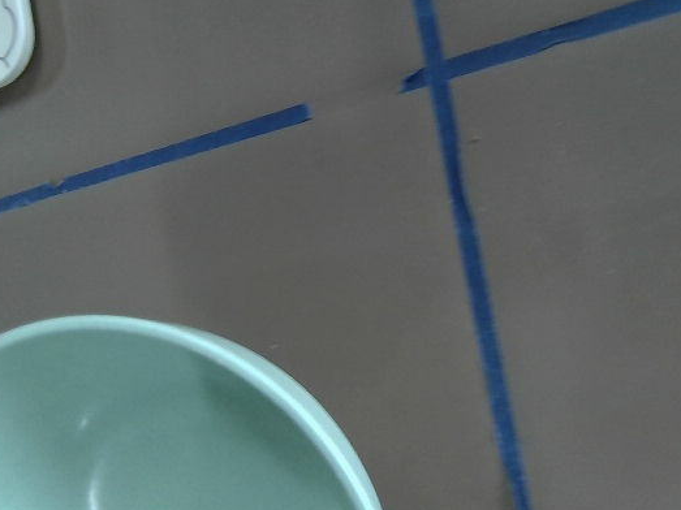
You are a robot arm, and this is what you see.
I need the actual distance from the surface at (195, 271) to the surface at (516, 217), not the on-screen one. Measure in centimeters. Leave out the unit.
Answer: 19.1
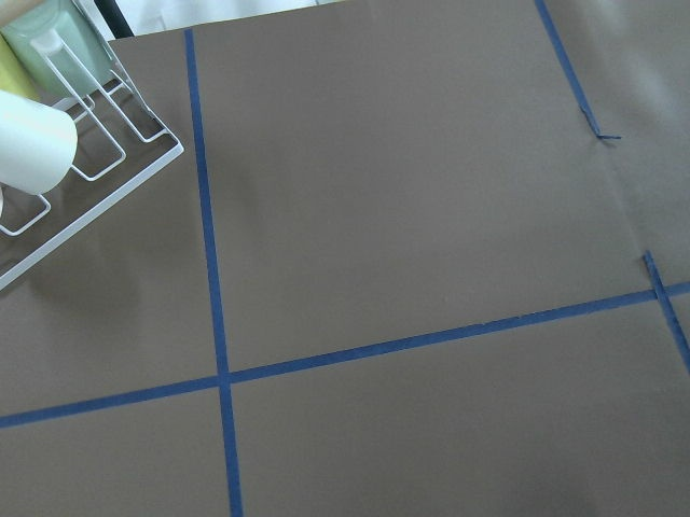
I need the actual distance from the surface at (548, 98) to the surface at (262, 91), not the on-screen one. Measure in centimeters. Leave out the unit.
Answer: 30.3
